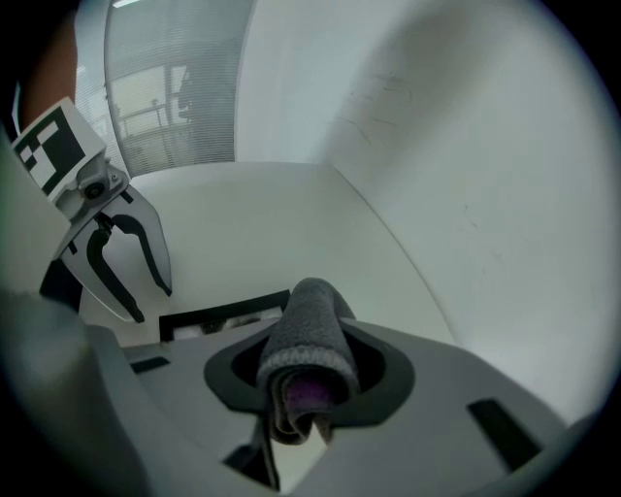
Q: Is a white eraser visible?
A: No
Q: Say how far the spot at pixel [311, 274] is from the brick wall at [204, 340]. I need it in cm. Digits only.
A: Not in the image
